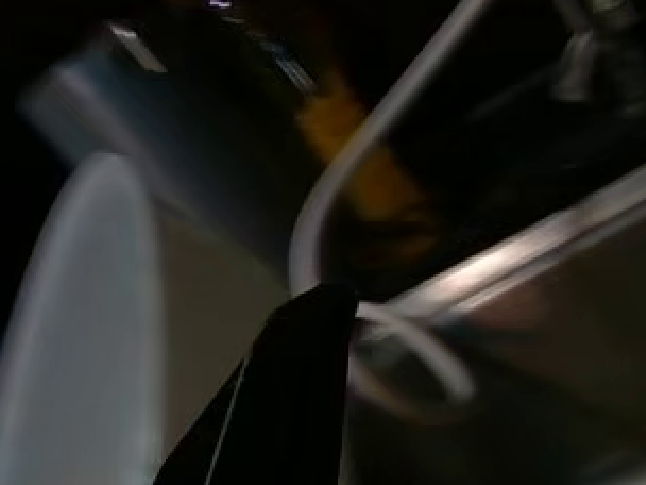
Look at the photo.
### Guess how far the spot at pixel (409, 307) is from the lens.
56.0 centimeters.

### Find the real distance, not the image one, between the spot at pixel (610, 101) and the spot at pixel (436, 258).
15.6 centimeters.

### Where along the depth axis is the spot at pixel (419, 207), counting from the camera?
59.1 centimeters.

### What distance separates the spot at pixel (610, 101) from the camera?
51.9 centimeters.

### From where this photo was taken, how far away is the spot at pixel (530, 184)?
56.0 centimeters.

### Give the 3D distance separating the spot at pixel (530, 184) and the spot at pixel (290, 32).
19.0 centimeters.

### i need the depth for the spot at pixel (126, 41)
54.8 centimeters.

